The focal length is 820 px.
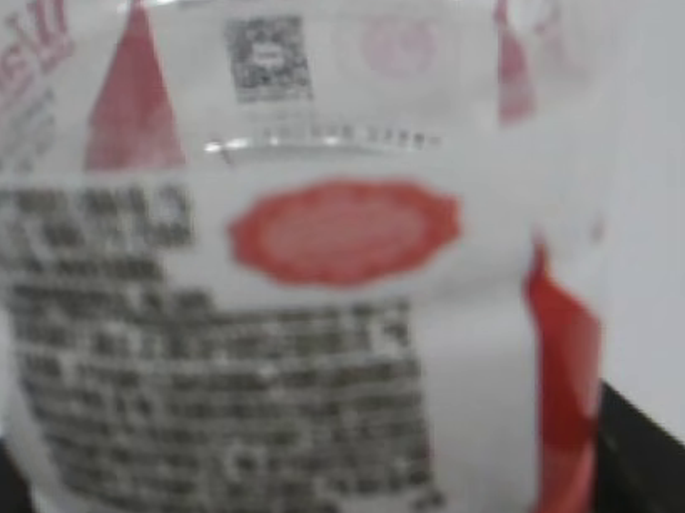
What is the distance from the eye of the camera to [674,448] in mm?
86

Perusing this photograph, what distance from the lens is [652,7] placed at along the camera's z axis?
0.26 m

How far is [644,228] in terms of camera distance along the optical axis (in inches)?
11.68

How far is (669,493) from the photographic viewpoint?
7.8 centimetres

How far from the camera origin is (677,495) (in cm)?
7.8

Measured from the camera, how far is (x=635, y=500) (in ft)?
0.25

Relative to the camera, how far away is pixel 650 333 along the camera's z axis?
311mm

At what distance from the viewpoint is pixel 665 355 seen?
1.022ft
